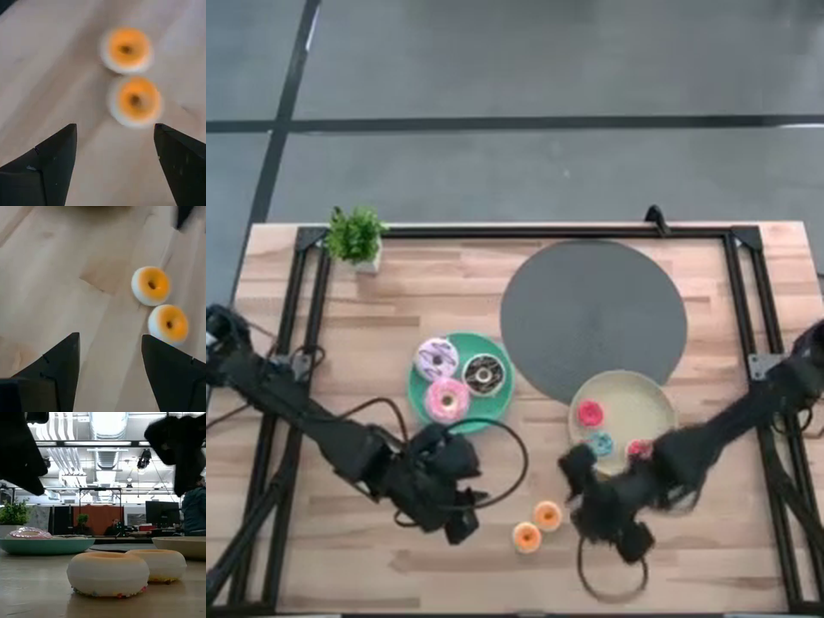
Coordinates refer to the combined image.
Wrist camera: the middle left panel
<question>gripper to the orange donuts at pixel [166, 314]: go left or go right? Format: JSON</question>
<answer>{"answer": "right"}</answer>
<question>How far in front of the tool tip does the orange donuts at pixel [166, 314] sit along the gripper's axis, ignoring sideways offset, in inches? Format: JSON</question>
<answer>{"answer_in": 3.5}</answer>
